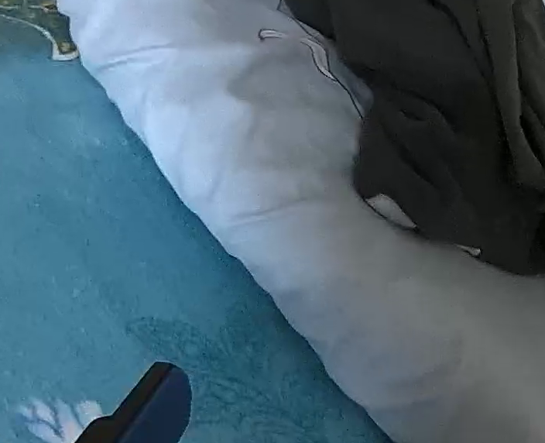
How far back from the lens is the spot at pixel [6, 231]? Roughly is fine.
199 mm

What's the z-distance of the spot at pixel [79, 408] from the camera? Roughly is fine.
168 mm

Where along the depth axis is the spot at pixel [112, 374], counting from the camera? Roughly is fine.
181 mm

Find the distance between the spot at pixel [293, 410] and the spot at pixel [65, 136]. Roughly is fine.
183 mm

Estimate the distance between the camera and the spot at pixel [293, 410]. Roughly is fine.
198 mm

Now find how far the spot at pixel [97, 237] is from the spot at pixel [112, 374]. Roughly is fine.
66 mm

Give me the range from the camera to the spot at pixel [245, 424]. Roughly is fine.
187 mm

